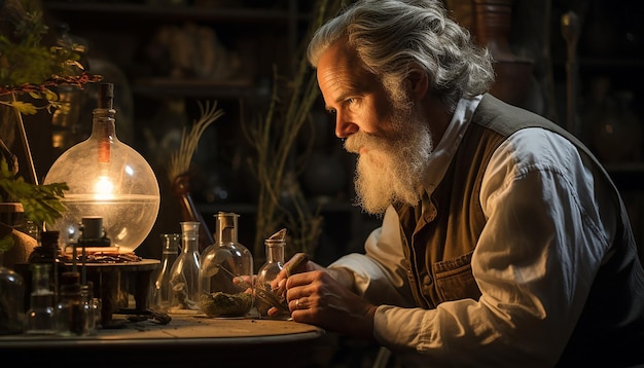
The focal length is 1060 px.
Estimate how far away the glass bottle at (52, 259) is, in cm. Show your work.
Opposite edges: (46, 231), (59, 298)
Actual size ≈ 12.4 cm
Size in the image = √((59 − 46)² + (298 − 231)²) = 68 px
Depth = focal length × actual size / size in the image = 1060 × 12.4 / 68 = 193.3 cm
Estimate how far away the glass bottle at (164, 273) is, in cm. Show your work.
Opposite edges: (171, 233), (159, 312)
Actual size ≈ 17.7 cm
Size in the image = √((171 − 159)² + (312 − 233)²) = 80 px
Depth = focal length × actual size / size in the image = 1060 × 17.7 / 80 = 234.5 cm
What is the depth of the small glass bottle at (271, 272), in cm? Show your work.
Opposite edges: (275, 233), (264, 316)
Actual size ≈ 17.9 cm
Size in the image = √((275 − 264)² + (316 − 233)²) = 84 px
Depth = focal length × actual size / size in the image = 1060 × 17.9 / 84 = 225.9 cm
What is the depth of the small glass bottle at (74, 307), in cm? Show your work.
Opposite edges: (72, 271), (72, 335)
Actual size ≈ 11.0 cm
Size in the image = 335 − 271 = 64 px
Depth = focal length × actual size / size in the image = 1060 × 11.0 / 64 = 182.2 cm
